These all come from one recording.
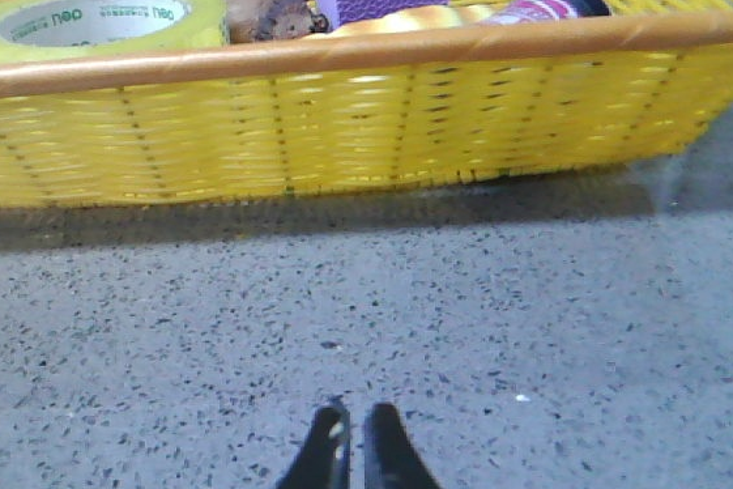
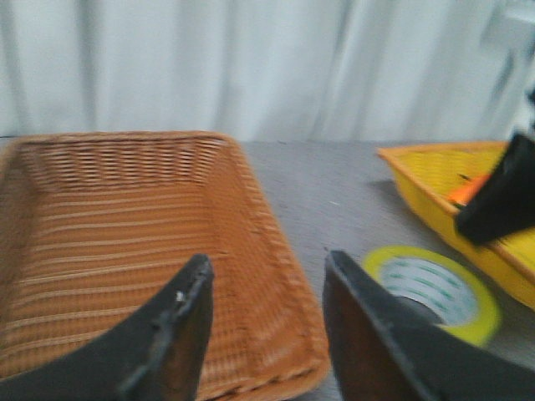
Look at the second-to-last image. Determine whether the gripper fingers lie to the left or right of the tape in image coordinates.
right

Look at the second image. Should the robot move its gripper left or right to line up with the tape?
right

